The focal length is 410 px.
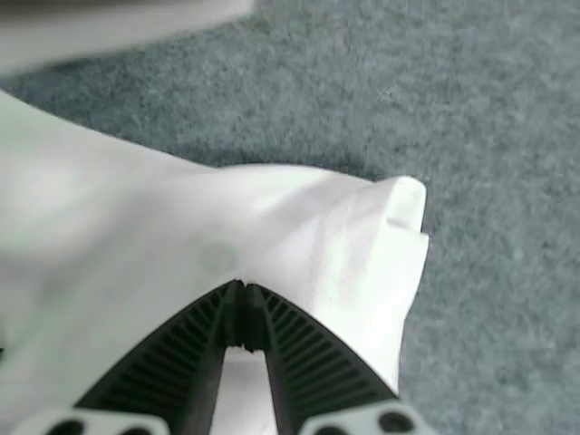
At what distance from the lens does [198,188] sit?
0.15 metres

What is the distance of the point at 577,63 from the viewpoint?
7.20 inches

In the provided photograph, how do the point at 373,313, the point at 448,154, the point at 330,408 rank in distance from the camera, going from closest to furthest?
the point at 330,408
the point at 373,313
the point at 448,154

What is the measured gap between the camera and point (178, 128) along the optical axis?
0.17 metres

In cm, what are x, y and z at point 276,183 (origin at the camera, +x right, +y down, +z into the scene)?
(-0.3, -1.1, 14.8)

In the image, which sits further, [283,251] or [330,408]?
[283,251]

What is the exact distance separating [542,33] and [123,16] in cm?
19.0

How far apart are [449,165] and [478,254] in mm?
38

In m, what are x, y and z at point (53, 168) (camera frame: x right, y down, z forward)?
(-0.082, -0.016, 0.147)

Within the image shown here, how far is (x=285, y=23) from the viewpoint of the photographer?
18.8 centimetres

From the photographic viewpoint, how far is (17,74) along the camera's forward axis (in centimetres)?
17.9

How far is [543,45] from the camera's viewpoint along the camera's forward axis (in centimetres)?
18.5

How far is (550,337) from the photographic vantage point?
0.15 m

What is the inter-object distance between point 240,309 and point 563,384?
12.3 cm

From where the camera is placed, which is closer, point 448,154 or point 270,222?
point 270,222

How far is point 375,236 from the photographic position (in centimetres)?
14.0

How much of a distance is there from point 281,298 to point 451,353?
7.7 centimetres

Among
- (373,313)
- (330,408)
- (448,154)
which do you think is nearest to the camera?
(330,408)

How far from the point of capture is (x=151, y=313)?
5.57 inches

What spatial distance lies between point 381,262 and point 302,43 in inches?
4.18

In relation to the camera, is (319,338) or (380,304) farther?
(380,304)

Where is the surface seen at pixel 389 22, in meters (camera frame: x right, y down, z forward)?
(0.047, -0.087, 0.188)

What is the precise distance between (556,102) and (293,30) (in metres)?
0.12
